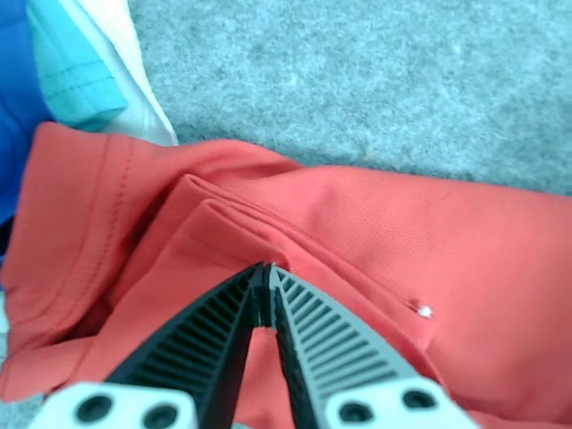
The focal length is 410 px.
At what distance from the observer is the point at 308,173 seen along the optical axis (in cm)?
14.4

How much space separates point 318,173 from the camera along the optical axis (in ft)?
0.475

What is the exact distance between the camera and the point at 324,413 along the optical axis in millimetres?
70

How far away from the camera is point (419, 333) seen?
0.149 metres

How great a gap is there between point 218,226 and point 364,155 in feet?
0.218

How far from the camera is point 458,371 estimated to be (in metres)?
0.155

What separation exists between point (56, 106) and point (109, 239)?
4.7 cm

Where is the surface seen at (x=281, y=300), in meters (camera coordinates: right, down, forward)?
(0.001, 0.024, 0.107)

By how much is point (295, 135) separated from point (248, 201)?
37 mm

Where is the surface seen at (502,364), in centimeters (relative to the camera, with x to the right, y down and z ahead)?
(8.5, 5.8, 15.4)

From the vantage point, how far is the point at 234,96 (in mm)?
158

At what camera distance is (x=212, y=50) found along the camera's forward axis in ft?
0.517

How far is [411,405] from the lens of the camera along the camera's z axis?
7.4cm

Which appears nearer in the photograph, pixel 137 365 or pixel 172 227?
pixel 137 365

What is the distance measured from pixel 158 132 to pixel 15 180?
0.049 m

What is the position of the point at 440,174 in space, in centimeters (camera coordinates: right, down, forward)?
(6.5, -1.5, 16.3)

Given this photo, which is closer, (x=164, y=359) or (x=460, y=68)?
(x=164, y=359)

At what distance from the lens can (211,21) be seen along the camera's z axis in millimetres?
157

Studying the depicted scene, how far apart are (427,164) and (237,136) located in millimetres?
76

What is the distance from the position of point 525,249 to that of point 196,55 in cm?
14.3
